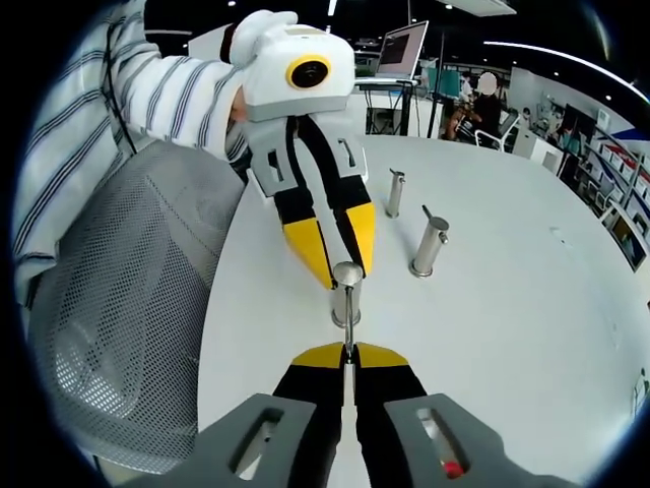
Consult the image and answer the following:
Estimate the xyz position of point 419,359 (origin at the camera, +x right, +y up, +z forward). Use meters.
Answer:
(0.067, -0.092, 0.154)

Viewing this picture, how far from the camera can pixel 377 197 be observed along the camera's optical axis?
31.8 cm

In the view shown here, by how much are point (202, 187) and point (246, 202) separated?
80 millimetres

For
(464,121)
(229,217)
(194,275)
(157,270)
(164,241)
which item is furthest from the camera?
(464,121)

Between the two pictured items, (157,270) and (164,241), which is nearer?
(157,270)

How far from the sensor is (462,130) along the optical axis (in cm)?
170.5

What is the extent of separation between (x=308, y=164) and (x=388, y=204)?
0.215 metres

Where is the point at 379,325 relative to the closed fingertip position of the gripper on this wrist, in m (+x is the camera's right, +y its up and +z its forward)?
(0.031, -0.005, 0.052)

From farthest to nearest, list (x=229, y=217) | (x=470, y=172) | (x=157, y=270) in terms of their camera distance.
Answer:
(x=470, y=172) → (x=229, y=217) → (x=157, y=270)

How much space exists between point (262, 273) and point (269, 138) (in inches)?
5.50

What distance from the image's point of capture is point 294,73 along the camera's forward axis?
0.092 metres

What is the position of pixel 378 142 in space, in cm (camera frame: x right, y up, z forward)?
(10.2, 27.6, 50.7)

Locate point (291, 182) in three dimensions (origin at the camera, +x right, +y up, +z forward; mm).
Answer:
(-30, 42, 130)

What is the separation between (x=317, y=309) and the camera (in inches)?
7.49

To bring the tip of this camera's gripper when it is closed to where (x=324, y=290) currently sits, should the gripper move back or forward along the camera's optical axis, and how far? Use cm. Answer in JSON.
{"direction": "forward", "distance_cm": 7.9}

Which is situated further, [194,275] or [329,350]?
[194,275]

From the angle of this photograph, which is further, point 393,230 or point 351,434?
point 393,230

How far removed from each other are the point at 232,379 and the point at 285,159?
0.176 m

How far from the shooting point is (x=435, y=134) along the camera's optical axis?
1816 mm

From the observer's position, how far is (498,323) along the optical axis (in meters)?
0.167

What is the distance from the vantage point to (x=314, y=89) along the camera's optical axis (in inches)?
4.39

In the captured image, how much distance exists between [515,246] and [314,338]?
0.305 m

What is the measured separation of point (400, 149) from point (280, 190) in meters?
0.447

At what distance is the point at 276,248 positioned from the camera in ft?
0.802

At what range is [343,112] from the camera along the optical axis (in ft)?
0.486

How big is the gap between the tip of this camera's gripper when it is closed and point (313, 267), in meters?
0.054

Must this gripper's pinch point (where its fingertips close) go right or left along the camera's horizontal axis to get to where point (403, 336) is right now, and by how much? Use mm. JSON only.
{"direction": "right", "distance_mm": 52}
